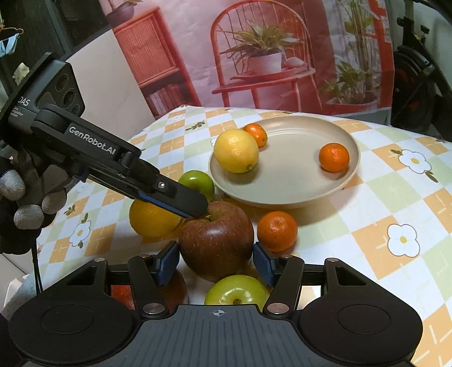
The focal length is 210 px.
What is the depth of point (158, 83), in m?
0.742
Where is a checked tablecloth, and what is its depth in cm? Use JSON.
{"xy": [395, 198], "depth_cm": 16.8}
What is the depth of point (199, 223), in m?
0.137
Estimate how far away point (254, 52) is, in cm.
67.8
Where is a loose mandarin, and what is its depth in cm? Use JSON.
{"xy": [277, 230], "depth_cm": 17.2}
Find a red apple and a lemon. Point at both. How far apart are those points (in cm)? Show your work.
Red apple: at (216, 237), depth ≈ 12.6 cm
Lemon: at (236, 151), depth ≈ 24.3 cm
Difference across the image ≈ 8.1 cm
Depth difference = 24.3 − 12.6 = 11.7 cm
Distance = √(difference across the image² + depth difference²) = √(8.1² + 11.7²) = 14.2 cm
